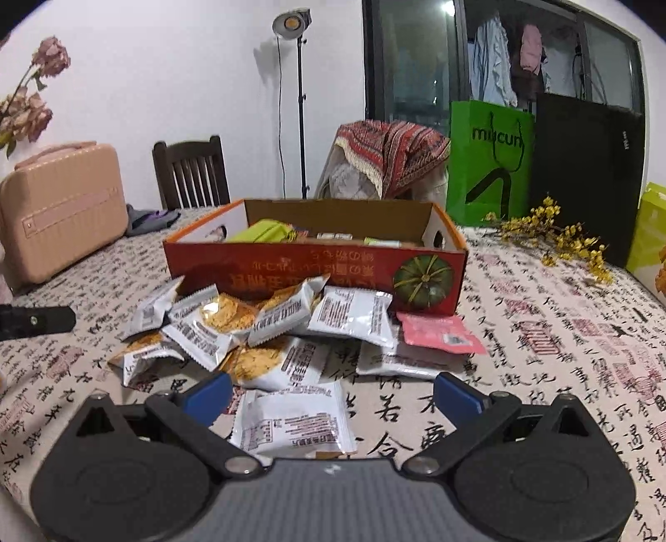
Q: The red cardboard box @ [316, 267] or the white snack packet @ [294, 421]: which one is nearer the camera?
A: the white snack packet
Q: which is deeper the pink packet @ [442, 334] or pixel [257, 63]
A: pixel [257, 63]
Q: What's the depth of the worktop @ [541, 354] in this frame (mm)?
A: ~243 mm
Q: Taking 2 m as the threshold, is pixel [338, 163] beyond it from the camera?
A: no
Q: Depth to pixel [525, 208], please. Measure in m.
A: ~0.577 m
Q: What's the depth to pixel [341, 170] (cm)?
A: ~120.2 cm
